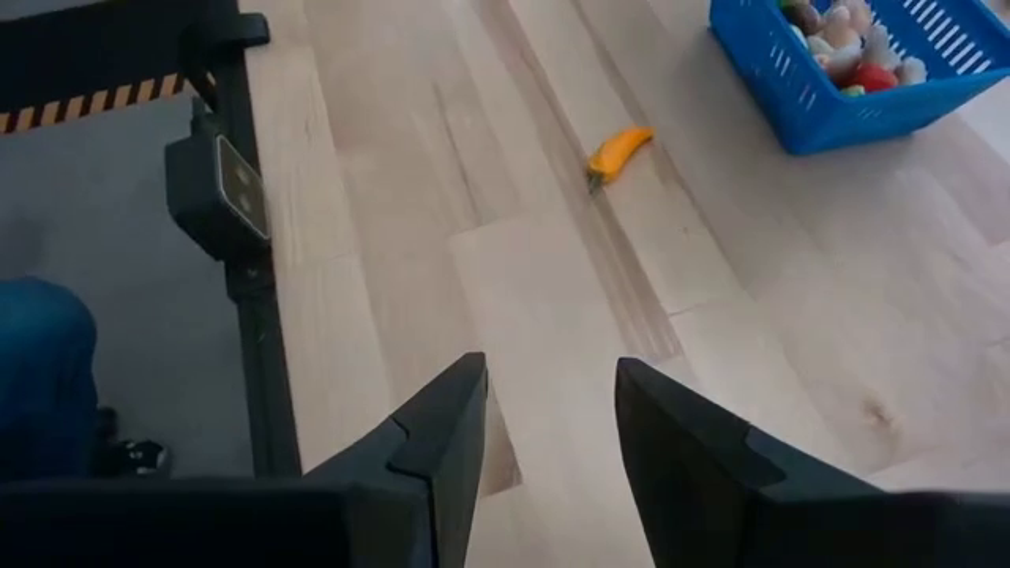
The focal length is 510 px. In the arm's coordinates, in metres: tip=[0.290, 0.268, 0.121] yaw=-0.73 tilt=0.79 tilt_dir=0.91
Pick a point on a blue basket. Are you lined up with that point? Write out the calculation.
Blue basket: at (949, 32)
Where the gripper would land if lowered vertically: (551, 453)
Gap right in the picture ≈ 0.230 m
Gap up in the picture ≈ 0.222 m
Picture right, in the arm's axes = (cos(yaw), sin(yaw)) = (cos(-0.73), sin(-0.73)) = (0.745, -0.667)
Picture up, in the arm's axes = (-sin(yaw), cos(yaw)) = (0.667, 0.745)
Move = gap right * picture right + gap up * picture up = 0.230 * (0.745, -0.667) + 0.222 * (0.667, 0.745) = (0.319, 0.012) m
Goal = tip + move = (0.290, 0.268) + (0.319, 0.012) = (0.609, 0.280) m
Length of the move = sqrt(0.319^2 + 0.012^2) = 0.319 m
Lined up (within 0.02 m)? 0.319 >= 0.02, so no
